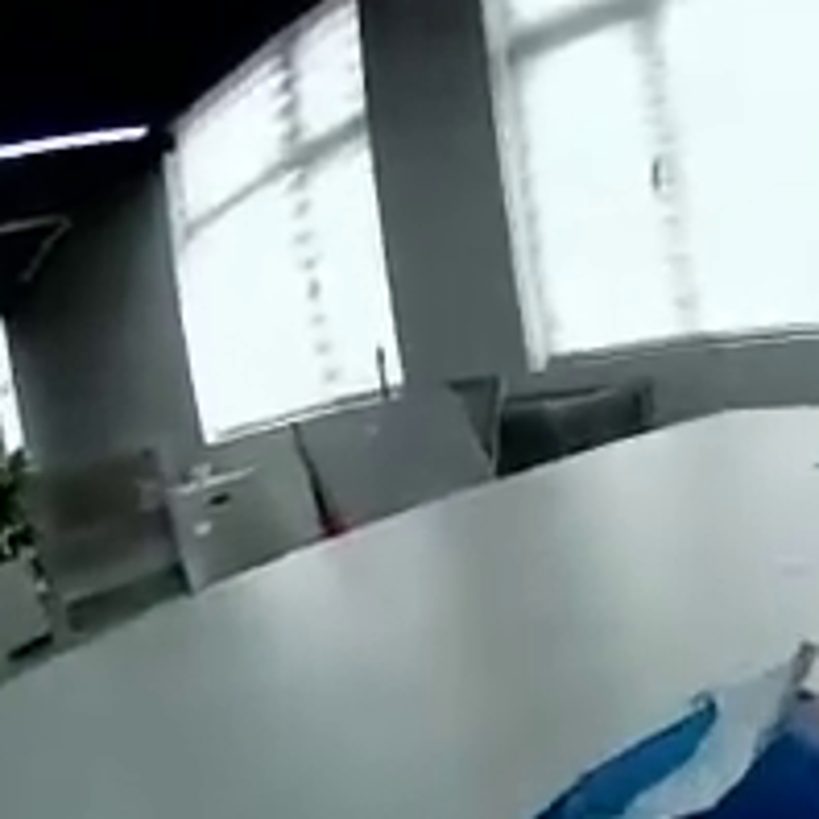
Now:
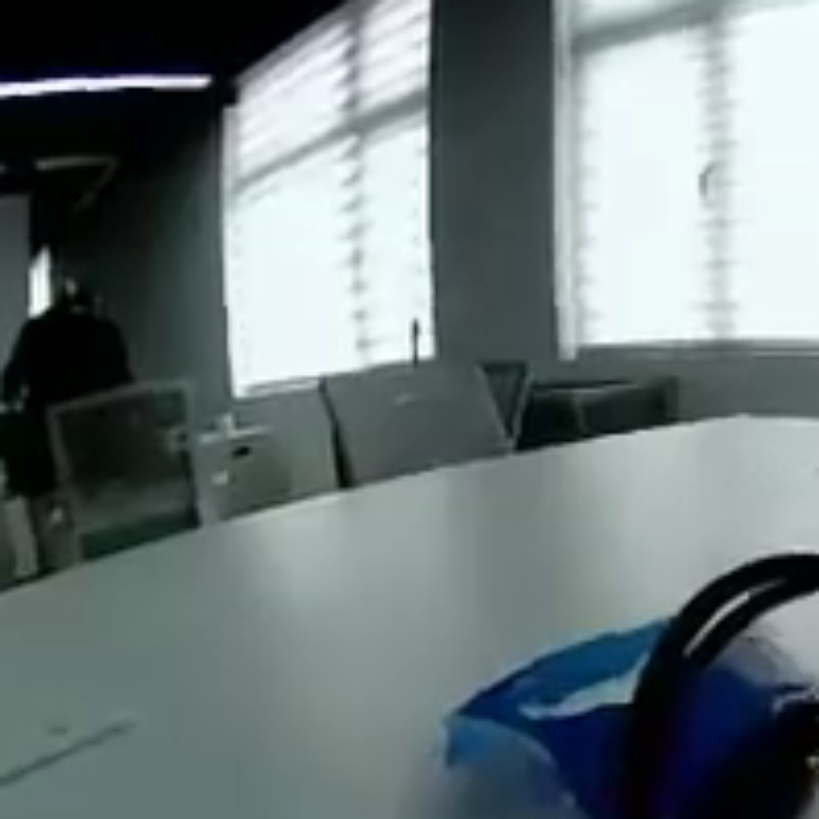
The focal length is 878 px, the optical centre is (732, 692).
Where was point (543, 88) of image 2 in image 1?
[483, 100]
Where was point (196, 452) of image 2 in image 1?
[174, 505]
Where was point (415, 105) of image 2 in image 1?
[355, 130]
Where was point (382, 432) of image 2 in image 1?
[359, 465]
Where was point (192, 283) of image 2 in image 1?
[150, 336]
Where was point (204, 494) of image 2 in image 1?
[188, 548]
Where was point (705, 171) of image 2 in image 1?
[655, 165]
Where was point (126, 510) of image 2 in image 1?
[111, 573]
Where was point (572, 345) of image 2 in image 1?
[541, 355]
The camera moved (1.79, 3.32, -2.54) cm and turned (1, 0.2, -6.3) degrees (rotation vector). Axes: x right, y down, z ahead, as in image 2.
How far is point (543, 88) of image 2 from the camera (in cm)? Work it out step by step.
Match in image 1: (483, 100)
Lens distortion: too large to triangulate
Depth by eye: about 240.4 cm
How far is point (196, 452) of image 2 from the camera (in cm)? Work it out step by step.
Match in image 1: (174, 505)
Lens distortion: too large to triangulate
Depth by eye: about 220.1 cm
